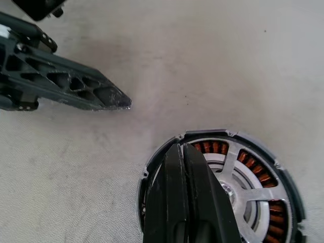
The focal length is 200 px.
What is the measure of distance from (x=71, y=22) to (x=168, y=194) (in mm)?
211

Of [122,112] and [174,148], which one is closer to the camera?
[174,148]

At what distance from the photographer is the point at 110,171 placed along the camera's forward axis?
0.131 m

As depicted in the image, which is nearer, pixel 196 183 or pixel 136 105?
pixel 196 183

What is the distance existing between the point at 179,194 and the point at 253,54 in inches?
6.75

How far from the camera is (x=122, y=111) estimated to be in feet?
0.510

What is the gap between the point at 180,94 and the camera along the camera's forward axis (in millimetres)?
166

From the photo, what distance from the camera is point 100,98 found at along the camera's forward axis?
0.135 meters

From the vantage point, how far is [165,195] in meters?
0.065

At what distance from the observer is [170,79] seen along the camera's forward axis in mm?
174

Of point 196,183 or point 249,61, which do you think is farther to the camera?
point 249,61

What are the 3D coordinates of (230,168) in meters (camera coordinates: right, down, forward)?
(0.036, 0.024, 0.103)

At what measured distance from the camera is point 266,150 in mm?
106

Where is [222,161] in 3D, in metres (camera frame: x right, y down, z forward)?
(0.033, 0.021, 0.105)

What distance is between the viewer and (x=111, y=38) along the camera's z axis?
0.198 metres

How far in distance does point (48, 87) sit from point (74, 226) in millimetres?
84

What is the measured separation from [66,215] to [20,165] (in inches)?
2.00

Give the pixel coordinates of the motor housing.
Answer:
(253,177)
